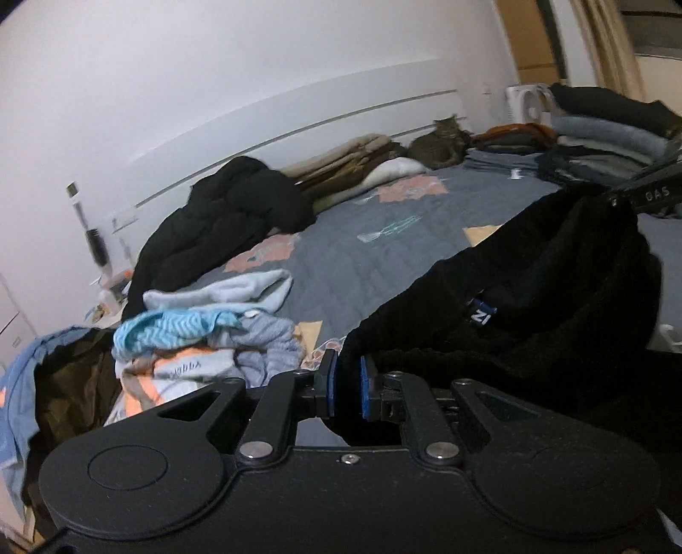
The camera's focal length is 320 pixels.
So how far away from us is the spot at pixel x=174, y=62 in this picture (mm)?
1053 mm
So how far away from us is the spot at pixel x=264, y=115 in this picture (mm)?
1273 mm
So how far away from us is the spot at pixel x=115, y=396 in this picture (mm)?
607 mm
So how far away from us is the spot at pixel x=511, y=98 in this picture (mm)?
1339 mm
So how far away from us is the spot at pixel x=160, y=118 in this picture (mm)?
1136 mm
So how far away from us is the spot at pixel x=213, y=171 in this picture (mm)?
1284 mm
